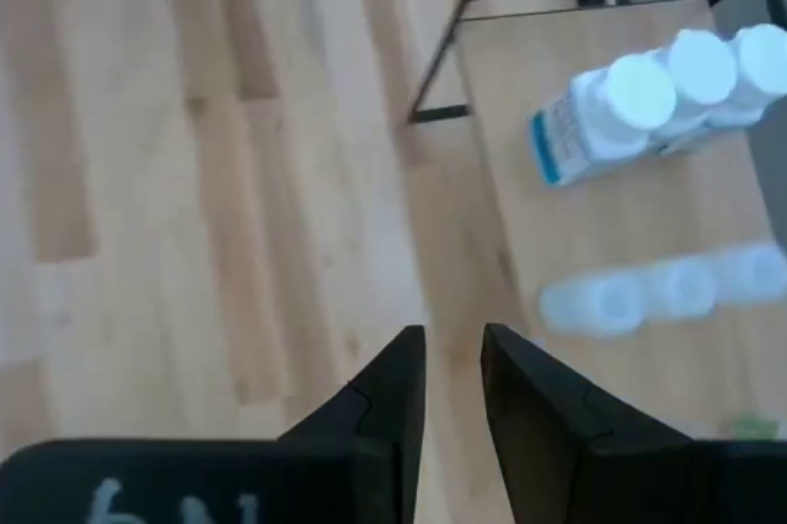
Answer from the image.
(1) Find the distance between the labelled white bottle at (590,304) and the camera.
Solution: 246 millimeters
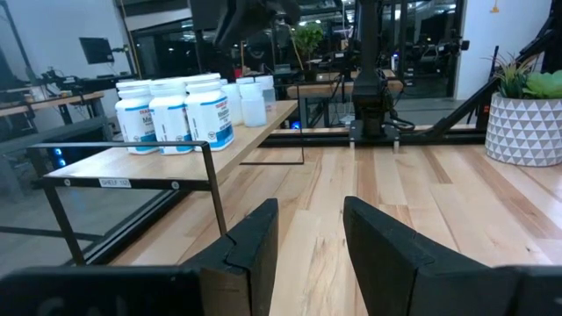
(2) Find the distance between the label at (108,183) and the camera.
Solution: 269 millimeters
